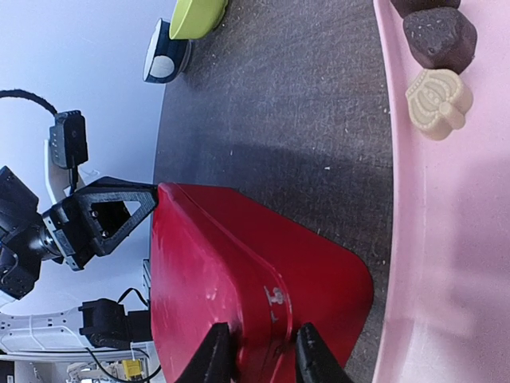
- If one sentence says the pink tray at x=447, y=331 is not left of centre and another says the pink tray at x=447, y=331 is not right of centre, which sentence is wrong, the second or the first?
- the second
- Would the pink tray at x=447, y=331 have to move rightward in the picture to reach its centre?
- no
